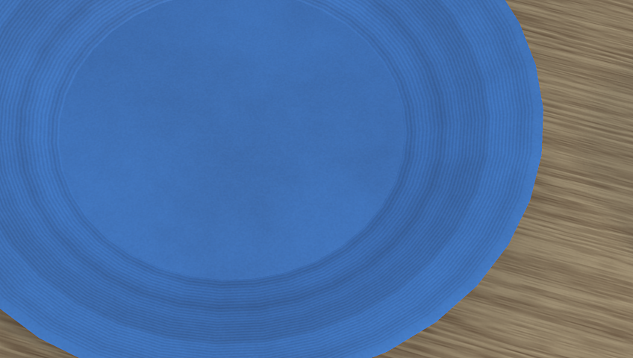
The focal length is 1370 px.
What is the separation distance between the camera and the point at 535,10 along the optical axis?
0.48 meters

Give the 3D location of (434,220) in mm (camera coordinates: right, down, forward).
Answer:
(36, 13, 423)

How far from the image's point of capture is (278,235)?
427 millimetres

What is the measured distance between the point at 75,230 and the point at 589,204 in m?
0.16

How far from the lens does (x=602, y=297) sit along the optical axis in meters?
0.42

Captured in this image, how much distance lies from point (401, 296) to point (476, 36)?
10.0 centimetres

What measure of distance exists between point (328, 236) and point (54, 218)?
85 mm

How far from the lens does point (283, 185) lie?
0.44m

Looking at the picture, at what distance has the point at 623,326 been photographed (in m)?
0.42

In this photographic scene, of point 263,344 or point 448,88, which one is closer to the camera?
point 263,344

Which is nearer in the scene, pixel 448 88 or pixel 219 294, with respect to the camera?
pixel 219 294

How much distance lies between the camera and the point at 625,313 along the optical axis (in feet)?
1.38

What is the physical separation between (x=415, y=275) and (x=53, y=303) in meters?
0.11

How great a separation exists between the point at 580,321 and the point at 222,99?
136 mm

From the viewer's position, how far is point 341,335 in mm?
395

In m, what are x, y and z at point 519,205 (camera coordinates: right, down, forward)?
(0.061, 0.008, 0.415)

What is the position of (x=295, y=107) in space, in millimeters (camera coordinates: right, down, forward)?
(-7, -24, 452)

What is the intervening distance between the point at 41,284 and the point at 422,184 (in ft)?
0.40

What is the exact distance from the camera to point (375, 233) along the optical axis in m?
0.43

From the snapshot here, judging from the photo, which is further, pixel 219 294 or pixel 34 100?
pixel 34 100

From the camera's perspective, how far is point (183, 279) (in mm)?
417
